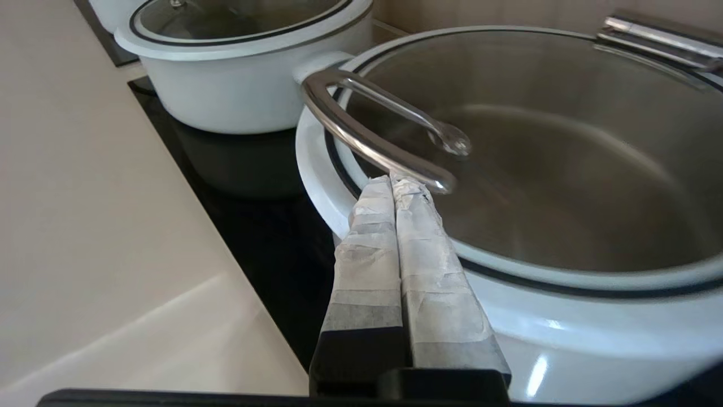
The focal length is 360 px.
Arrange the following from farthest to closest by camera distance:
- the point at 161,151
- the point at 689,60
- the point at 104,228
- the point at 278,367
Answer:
the point at 161,151 > the point at 104,228 > the point at 689,60 > the point at 278,367

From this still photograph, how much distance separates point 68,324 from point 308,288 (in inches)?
7.90

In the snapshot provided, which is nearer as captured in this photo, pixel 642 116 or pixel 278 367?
pixel 278 367

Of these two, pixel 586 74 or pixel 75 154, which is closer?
pixel 586 74

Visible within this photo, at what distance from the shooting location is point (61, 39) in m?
0.787

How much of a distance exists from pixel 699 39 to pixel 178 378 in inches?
19.73

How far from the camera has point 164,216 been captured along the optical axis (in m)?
0.372

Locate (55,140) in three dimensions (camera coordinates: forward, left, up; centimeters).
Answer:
(49.8, 43.1, 9.1)

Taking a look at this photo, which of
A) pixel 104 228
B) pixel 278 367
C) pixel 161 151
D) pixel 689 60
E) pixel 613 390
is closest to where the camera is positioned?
pixel 613 390

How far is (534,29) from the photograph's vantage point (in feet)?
1.183

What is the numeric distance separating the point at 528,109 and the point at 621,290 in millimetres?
272

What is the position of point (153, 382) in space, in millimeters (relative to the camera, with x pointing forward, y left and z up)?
(254, 150, -126)

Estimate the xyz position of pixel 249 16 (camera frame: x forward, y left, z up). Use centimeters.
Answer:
(56.7, 18.0, 30.0)

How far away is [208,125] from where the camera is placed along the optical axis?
0.454m

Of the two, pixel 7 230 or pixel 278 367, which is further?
pixel 7 230

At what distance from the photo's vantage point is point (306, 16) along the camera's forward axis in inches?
21.43

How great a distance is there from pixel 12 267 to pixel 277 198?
10.27 inches

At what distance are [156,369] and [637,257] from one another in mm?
373

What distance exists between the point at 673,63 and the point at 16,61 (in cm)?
107.0

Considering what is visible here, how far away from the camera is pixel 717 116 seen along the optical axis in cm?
28.0

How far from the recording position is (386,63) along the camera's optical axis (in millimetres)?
336

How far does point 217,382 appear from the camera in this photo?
24.9cm

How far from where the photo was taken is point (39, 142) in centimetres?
49.8
